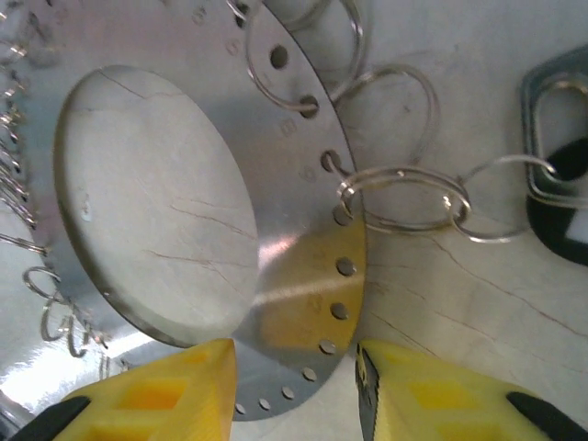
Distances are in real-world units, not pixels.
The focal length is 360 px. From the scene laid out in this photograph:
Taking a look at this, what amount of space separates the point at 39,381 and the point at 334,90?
0.777 feet

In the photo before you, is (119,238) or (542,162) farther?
(119,238)

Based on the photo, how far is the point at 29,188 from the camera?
13.6 cm

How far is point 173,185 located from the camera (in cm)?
10.5

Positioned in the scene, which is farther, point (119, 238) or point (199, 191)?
point (119, 238)

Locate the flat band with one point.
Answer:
(303, 266)

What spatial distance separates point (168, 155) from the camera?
4.03 inches

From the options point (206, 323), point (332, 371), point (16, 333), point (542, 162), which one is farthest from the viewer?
point (16, 333)

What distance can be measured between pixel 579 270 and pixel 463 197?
2.3 centimetres

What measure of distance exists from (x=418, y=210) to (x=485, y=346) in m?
0.033

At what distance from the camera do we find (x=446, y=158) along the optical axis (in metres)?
0.069

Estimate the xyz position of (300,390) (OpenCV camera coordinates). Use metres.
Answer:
(0.003, 0.047, 0.100)

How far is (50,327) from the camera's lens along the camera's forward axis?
0.177 metres

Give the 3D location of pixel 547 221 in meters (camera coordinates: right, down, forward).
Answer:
(0.046, 0.000, 0.064)

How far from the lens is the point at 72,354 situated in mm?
175

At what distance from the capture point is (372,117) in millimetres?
73

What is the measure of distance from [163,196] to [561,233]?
0.321 ft

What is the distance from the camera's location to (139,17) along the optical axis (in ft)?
0.284
